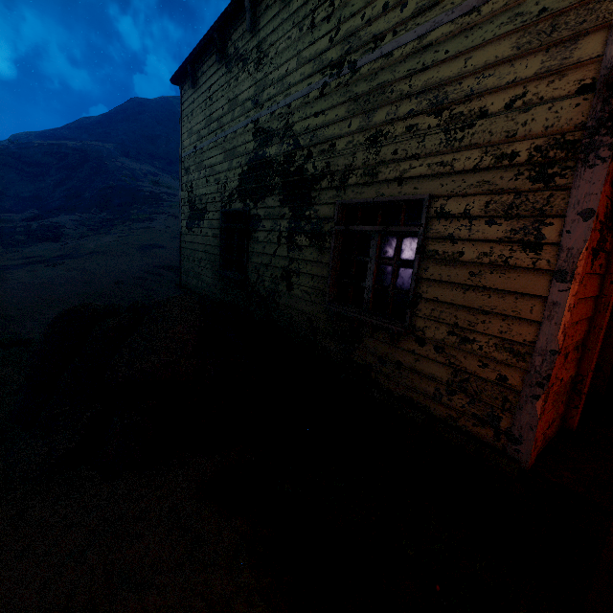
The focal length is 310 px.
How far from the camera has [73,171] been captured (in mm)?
28406

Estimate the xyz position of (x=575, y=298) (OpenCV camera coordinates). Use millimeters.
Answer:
(2106, -64, 2402)

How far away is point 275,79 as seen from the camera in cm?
531

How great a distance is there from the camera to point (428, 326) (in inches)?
132

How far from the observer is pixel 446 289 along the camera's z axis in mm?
3160

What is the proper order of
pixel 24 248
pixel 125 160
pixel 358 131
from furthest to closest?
pixel 125 160 > pixel 24 248 > pixel 358 131

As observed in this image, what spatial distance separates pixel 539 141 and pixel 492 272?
3.59ft

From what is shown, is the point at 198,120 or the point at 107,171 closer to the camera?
the point at 198,120

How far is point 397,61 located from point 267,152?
279 cm

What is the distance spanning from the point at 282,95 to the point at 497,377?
5328mm

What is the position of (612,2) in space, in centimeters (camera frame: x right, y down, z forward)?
(212, -211, 213)

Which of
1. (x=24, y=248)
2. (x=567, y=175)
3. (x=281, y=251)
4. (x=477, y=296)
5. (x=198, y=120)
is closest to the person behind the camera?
(x=567, y=175)

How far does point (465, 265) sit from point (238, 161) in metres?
5.41

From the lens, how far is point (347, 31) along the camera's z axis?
13.1 feet

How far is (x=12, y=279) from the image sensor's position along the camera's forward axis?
11953 mm

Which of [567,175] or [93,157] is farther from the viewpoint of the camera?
[93,157]

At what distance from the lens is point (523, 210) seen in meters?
2.59

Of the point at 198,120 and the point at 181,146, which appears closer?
the point at 198,120

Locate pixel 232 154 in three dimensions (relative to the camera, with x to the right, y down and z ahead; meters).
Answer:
(-1.64, -3.35, 6.76)

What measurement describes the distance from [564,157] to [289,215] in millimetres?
3664

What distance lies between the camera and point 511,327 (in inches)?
107

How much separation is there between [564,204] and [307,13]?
4.62 meters

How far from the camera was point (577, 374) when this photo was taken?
328 cm
